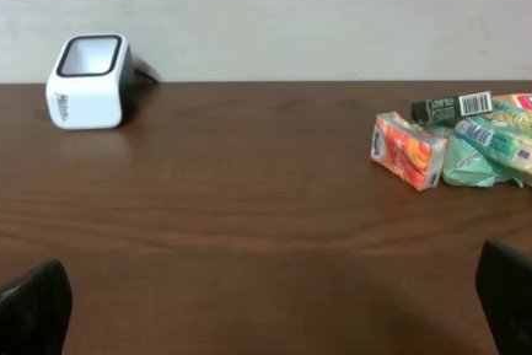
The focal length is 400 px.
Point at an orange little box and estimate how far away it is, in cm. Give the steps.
Pixel: (407, 149)
Edge pixels: (374, 134), (440, 169)
Size in the image = √((440 - 374)² + (169 - 134)²) = 75 px
True size ≈ 7.0 cm
Depth = focal length × true size / size in the image = 400 × 7.0 / 75 = 37.3 cm
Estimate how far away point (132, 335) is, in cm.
26.1
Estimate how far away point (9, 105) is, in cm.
57.0
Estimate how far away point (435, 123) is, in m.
0.401
